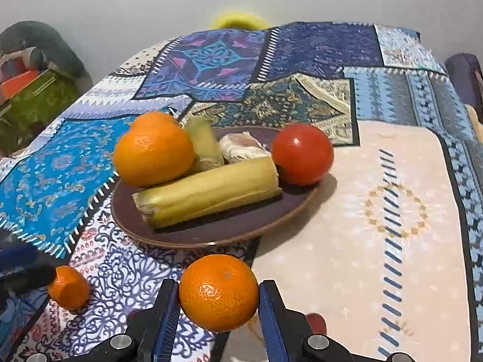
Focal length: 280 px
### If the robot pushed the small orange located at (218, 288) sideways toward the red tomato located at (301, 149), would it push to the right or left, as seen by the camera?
right

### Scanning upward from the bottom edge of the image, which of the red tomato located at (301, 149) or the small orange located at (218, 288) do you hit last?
the red tomato

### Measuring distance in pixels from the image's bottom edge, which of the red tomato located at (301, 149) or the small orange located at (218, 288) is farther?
the red tomato

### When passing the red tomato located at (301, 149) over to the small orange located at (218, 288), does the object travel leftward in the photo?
yes

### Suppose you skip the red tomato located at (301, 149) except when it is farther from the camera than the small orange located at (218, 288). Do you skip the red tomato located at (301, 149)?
no

